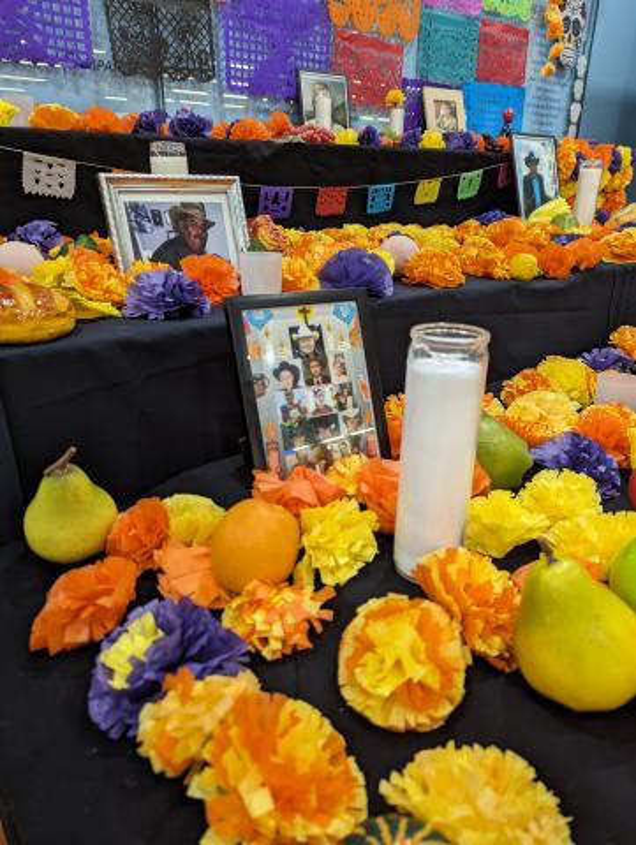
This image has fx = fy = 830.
further back: the point at (275, 404) or the paper marigold at (402, 664): The point at (275, 404).
estimated depth of the tissue paper rosette at (155, 659): 54.8 centimetres.
the green pear at (67, 514)/the framed photograph at (307, 379) farther from lens: The framed photograph.
the orange fruit at (254, 544) distance from viewpoint: 64.3 centimetres.
farther from lens, the point at (589, 666) or the point at (342, 523): The point at (342, 523).
